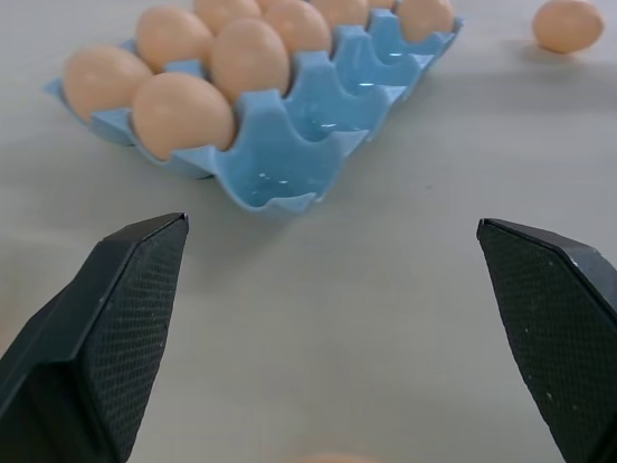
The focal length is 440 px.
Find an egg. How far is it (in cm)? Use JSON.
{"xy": [103, 77], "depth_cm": 19.4}
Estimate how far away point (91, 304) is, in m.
0.062
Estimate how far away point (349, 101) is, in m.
0.227
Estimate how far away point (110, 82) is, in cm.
19.5
